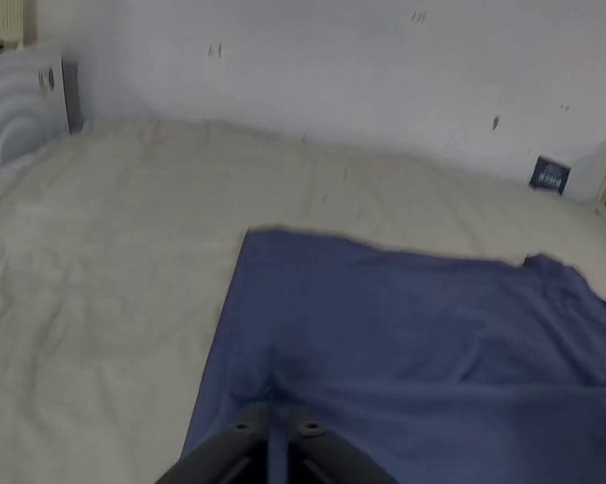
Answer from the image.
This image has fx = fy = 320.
Which object, the spot at pixel [490, 183] or the spot at pixel [151, 354], has more distance to the camera?
The spot at pixel [490, 183]

Based on this photo, what's the distance between the spot at pixel [190, 342] and the spot at pixel [385, 354], in cm? Roughly is fine.
19 cm

How far does the spot at pixel [15, 376] lie from the point of view of this shot, in cm? Roughly is fine.
20 cm

Out of the spot at pixel [228, 263] and the spot at pixel [190, 342], which is closer in?
The spot at pixel [190, 342]

